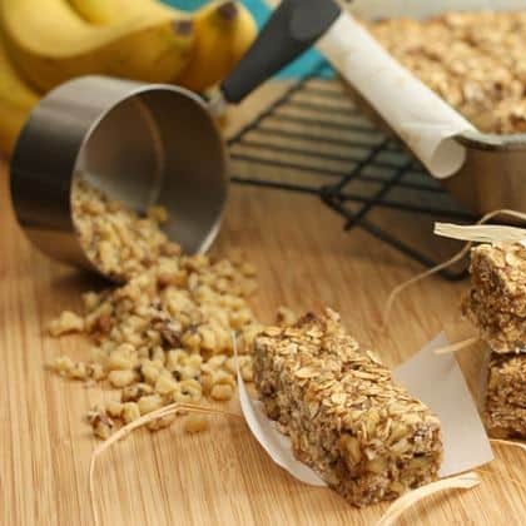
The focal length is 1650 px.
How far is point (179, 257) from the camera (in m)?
0.727
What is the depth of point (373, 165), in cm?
82.5
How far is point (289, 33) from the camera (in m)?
0.709
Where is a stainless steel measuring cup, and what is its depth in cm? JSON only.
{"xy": [118, 162], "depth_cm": 76.4}
